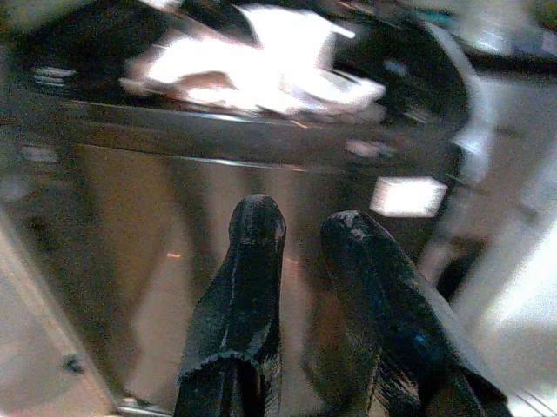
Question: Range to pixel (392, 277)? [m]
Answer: It's roughly 0.066 meters from the lens.

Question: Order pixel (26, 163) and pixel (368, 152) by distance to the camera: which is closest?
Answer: Should be pixel (368, 152).

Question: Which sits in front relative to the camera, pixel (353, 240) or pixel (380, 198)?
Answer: Pixel (353, 240) is the nearer one.

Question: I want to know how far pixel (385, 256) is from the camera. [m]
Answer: I'd estimate 0.072 meters.

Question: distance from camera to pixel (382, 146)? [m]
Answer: The camera is 0.343 meters from pixel (382, 146).

